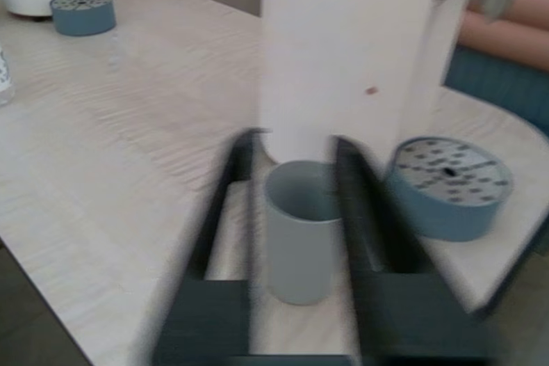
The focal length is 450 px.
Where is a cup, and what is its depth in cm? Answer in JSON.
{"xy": [301, 232], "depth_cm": 34.0}
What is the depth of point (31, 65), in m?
0.81
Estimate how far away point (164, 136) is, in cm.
63.1
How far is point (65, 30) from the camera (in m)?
0.95
